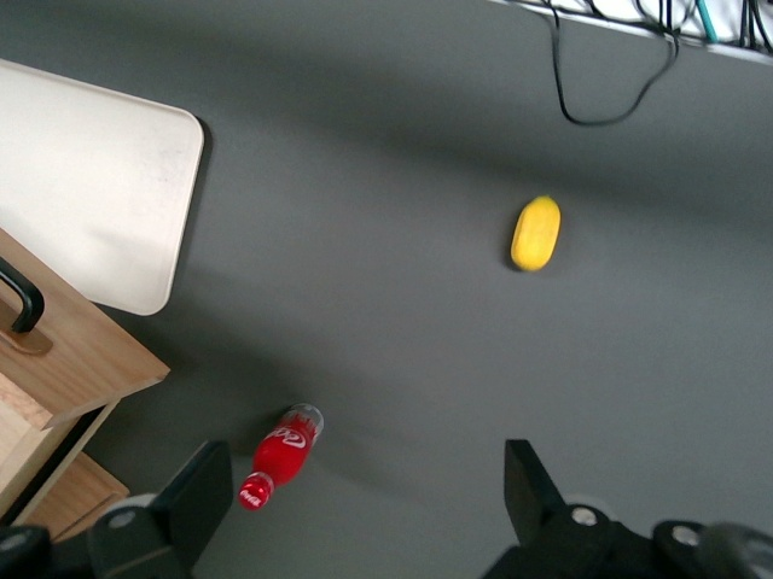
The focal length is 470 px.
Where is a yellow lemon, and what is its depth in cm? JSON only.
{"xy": [535, 232], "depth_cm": 53.9}
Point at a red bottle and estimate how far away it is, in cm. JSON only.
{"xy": [279, 456], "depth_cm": 49.1}
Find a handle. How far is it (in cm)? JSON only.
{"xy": [24, 294], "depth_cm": 34.2}
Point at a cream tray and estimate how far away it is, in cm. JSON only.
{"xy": [85, 192], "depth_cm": 60.3}
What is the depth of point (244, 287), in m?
0.607
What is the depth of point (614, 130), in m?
0.566
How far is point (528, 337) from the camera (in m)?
0.594
